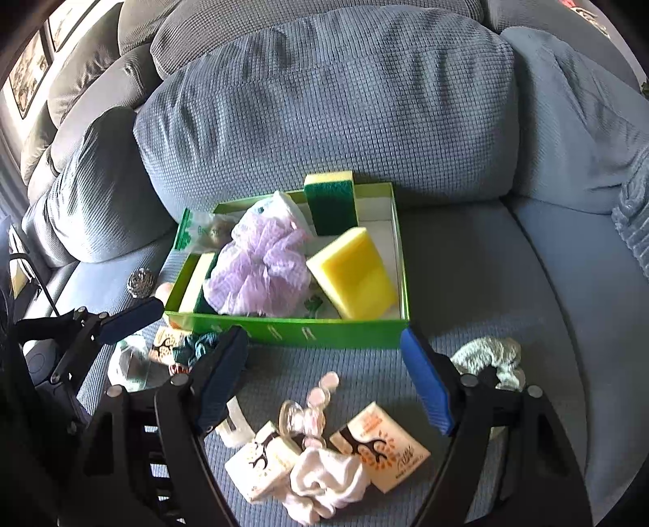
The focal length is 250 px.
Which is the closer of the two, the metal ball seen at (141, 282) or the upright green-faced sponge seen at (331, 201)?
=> Of the two, the metal ball seen at (141, 282) and the upright green-faced sponge seen at (331, 201), the one nearest the camera is the upright green-faced sponge.
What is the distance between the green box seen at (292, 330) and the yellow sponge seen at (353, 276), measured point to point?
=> Taking depth into account, the green box seen at (292, 330) and the yellow sponge seen at (353, 276) are 77mm apart.
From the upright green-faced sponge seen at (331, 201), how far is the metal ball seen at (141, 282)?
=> The upright green-faced sponge seen at (331, 201) and the metal ball seen at (141, 282) sit about 373mm from each other.
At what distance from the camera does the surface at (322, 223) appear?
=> Measured from the camera, the surface at (322, 223) is 352mm away.
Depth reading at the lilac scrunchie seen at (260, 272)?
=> The camera is separated from the lilac scrunchie seen at (260, 272) by 248mm.
